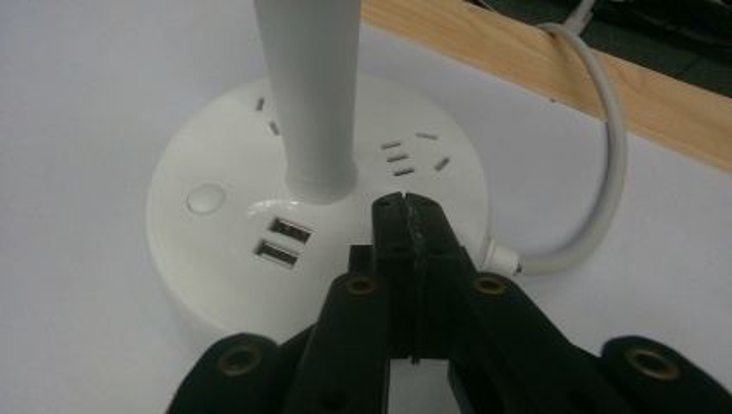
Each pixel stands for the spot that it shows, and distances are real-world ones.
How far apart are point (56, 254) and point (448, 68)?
20.1cm

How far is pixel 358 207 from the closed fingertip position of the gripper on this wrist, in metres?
0.016

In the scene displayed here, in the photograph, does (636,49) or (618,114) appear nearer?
(618,114)

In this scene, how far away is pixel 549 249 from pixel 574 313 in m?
0.026

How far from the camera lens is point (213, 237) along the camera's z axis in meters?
0.114

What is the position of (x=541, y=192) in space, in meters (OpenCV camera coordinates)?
(0.078, -0.006, 0.166)

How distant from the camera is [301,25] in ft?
0.239

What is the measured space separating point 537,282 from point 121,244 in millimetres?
161

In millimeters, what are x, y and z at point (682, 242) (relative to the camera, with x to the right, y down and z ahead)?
(134, 15, 157)

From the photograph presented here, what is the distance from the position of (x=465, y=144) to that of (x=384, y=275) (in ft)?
0.263

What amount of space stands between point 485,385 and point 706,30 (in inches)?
78.14

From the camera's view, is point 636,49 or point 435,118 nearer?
point 435,118

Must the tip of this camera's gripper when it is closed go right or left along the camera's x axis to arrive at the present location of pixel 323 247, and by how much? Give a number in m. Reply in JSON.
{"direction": "left", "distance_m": 0.021}

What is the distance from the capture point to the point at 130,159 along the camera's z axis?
0.165 m

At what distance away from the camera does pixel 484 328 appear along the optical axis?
0.201 ft

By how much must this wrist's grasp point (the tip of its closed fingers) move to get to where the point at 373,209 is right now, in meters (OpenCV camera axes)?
(-0.006, -0.006, 0.000)

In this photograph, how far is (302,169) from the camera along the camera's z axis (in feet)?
0.372

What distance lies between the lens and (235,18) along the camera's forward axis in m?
0.226

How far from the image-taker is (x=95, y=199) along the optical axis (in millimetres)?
153

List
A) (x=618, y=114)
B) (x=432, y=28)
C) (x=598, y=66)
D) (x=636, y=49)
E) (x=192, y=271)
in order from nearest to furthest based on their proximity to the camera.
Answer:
(x=192, y=271), (x=618, y=114), (x=598, y=66), (x=432, y=28), (x=636, y=49)

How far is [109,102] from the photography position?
7.21 inches

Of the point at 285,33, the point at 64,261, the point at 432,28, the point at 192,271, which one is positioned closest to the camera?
the point at 285,33

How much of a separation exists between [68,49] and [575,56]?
31.2cm

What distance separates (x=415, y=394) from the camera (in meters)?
0.118

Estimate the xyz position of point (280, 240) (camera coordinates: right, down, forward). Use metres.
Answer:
(-0.026, 0.010, 0.115)

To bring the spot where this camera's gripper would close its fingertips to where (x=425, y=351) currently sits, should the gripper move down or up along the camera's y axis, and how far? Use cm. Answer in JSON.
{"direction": "down", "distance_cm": 2.4}

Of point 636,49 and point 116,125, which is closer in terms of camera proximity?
point 116,125
